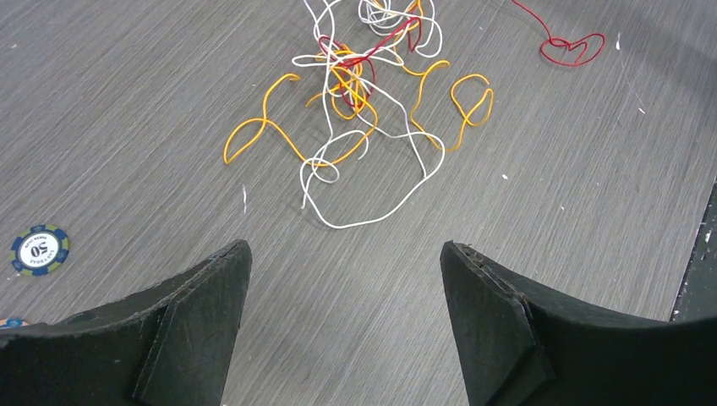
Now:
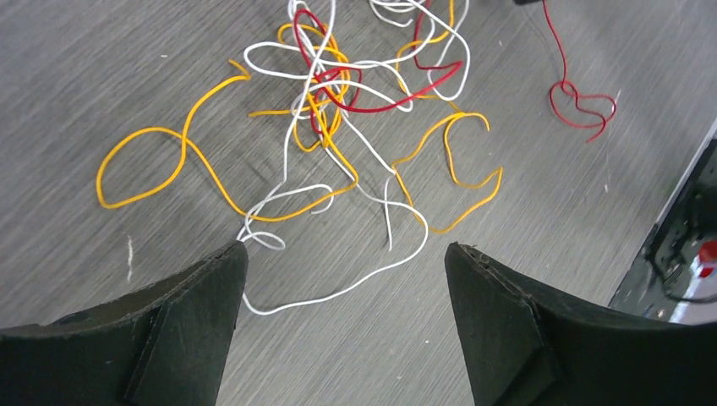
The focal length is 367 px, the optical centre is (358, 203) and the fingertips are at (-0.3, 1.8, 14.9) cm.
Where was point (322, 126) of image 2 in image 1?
[354, 101]
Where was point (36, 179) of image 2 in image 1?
[195, 158]
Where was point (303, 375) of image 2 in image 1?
[375, 281]
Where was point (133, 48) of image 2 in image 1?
[237, 85]
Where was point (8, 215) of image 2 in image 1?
[182, 179]
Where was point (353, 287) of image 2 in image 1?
[400, 205]
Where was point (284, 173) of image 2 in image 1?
[331, 135]
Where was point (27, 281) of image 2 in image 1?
[191, 215]
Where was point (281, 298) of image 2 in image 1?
[347, 219]
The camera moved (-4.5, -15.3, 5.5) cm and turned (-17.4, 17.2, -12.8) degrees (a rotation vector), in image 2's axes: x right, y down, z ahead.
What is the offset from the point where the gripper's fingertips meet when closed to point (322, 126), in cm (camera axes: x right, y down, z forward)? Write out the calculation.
In image 1: (354, 101)
Lens distortion: small
Corrected for the turn = (354, 101) rotated by (17.4, -17.2, 12.8) degrees = (273, -54)
Shift in y = -54 - 126 = -180 px
Pixels from centre = -54 - 203 = -257 px
Depth = (focal length * move down - pixels from centre * move ahead) / shift = (367 * (-15.3) - (-257) * 5.5) / (-180) = (-5615.1 - (-1413.5)) / (-180) = -4201.6 / (-180) = 23.3 cm
Right of the camera = (x - centre x) * depth / focal length = (322 - 358) * 23.3 / 367 = -2.3 cm
Down from the camera = (y - centre y) * depth / focal length = (126 - 203) * 23.3 / 367 = -4.9 cm
From the fingertips = (right, down, depth) - fingertips = (-2.3, -4.9, 23.3) - (-0.3, 1.8, 14.9) = (-2.0, -6.7, 8.4) cm
Would the fingertips close on that exact spot? no
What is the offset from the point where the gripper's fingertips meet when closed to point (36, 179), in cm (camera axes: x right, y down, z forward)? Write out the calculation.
In image 1: (195, 158)
Lens distortion: small
Corrected for the turn = (195, 158) rotated by (17.4, -17.2, 12.8) degrees = (40, -54)
Shift in y = -54 - 179 = -233 px
Pixels from centre = -54 - 203 = -257 px
Depth = (focal length * move down - pixels from centre * move ahead) / shift = (367 * (-15.3) - (-257) * 5.5) / (-233) = (-5615.1 - (-1413.5)) / (-233) = -4201.6 / (-233) = 18.0 cm
Right of the camera ≈ -16.0 cm
Down from the camera ≈ -1.2 cm
From the fingertips = (right, down, depth) - fingertips = (-16.0, -1.2, 18.0) - (-0.3, 1.8, 14.9) = (-15.7, -3.0, 3.1) cm
Would the fingertips close on that exact spot? no
